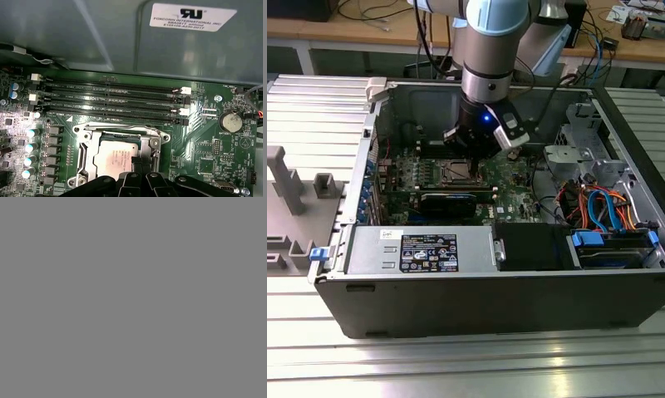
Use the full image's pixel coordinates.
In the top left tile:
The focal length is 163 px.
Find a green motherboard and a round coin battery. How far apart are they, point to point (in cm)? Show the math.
Green motherboard: pixel (201, 164), depth ≈ 16.9 cm
Round coin battery: pixel (230, 120), depth ≈ 16.5 cm
Difference in the image plane ≈ 5.4 cm
Depth difference = 16.9 - 16.5 = 0.4 cm
Total distance = √(difference in the image plane² + depth difference²) = √(5.4² + 0.4²) = 5.4 cm
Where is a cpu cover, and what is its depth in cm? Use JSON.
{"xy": [94, 145], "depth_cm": 16.4}
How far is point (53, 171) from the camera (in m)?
0.16
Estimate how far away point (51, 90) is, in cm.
17.0
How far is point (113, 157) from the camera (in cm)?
16.3
